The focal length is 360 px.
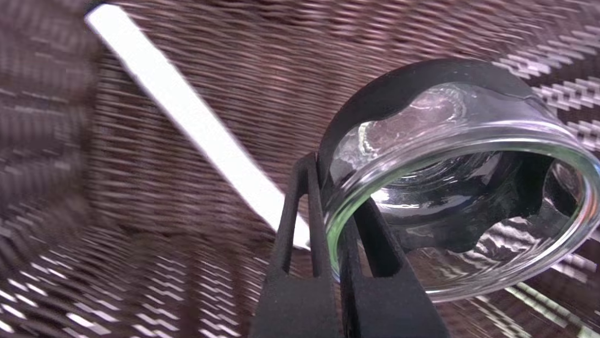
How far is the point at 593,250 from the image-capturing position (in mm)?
181

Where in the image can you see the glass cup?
(465, 180)

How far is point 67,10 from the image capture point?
145mm

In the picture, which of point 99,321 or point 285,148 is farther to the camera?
point 285,148

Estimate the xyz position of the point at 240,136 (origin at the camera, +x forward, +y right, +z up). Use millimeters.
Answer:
(195, -33, 18)

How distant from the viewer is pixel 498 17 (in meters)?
0.187

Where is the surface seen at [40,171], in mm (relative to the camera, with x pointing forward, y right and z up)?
(141, -106, -1)

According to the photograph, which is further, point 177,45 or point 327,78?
point 327,78

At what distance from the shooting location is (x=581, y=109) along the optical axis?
191mm

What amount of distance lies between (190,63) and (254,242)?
4.01 inches

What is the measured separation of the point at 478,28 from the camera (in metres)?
0.198

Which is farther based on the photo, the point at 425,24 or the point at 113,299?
the point at 425,24

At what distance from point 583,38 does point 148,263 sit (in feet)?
0.798

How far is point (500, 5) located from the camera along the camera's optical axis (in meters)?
0.179

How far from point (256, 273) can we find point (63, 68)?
0.126 metres

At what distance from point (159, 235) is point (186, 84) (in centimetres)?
7.8

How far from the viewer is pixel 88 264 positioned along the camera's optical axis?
0.149 meters

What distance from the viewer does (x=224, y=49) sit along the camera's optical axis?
0.630 ft
